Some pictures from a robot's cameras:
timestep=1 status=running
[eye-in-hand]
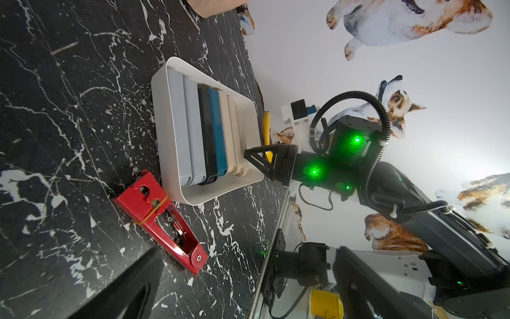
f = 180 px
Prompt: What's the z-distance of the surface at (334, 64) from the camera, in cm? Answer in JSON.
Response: {"answer_cm": 55.0}

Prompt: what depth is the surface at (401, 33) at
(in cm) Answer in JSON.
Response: {"answer_cm": 47.5}

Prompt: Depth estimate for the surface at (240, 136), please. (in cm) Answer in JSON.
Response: {"answer_cm": 36.3}

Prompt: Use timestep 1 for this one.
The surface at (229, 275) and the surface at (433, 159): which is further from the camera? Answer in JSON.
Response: {"answer": "surface at (433, 159)"}

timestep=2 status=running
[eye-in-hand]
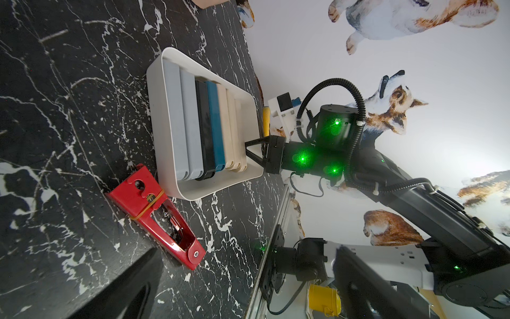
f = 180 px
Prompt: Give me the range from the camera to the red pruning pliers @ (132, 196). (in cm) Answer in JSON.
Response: {"answer_cm": 18.4}

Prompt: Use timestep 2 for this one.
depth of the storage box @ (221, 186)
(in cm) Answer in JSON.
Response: {"answer_cm": 29.2}

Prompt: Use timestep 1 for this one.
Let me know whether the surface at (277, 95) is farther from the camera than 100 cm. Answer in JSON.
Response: {"answer": false}

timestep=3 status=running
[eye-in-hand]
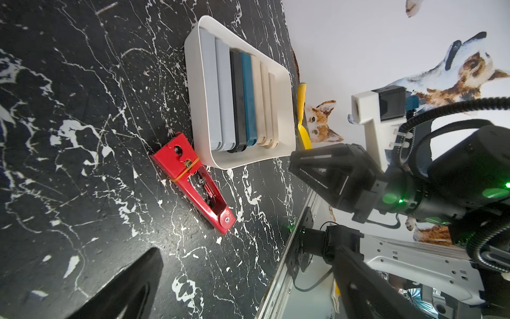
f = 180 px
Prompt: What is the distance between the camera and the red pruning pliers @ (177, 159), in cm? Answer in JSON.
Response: {"answer_cm": 20.5}

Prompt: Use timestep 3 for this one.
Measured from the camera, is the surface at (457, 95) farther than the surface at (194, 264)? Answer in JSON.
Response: {"answer": true}

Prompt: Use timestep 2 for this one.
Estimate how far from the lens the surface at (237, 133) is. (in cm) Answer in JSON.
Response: {"answer_cm": 35.4}

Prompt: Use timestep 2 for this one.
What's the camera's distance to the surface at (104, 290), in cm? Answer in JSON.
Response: {"answer_cm": 6.6}

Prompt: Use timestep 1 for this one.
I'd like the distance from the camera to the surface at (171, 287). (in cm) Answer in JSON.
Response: {"answer_cm": 22.6}

